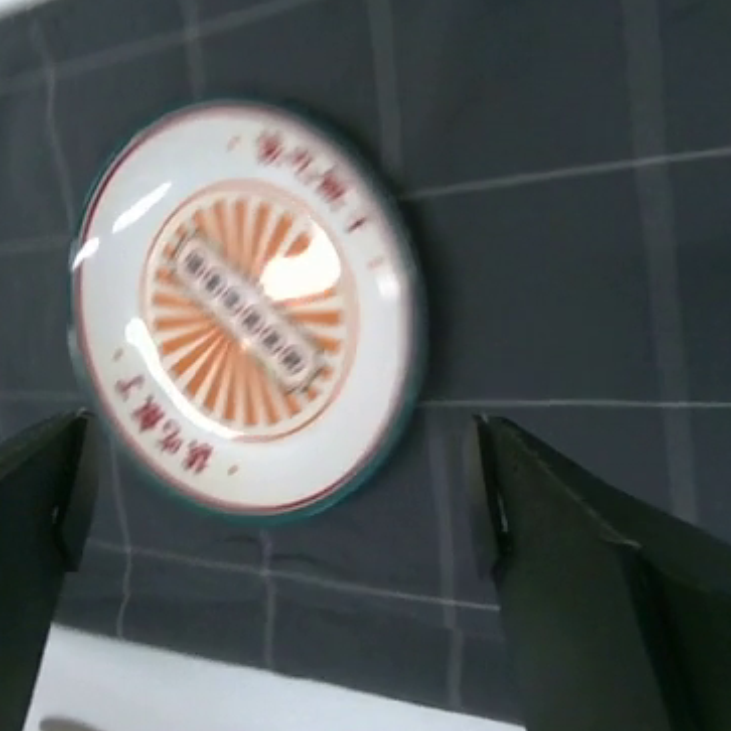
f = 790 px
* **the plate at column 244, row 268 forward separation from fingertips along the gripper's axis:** 188 millimeters.
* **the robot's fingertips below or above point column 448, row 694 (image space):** Above.
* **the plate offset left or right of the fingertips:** Left: 27 millimeters.
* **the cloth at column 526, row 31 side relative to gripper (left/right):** Right.
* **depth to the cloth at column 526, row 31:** 299 millimeters.
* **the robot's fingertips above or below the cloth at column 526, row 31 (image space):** Below.
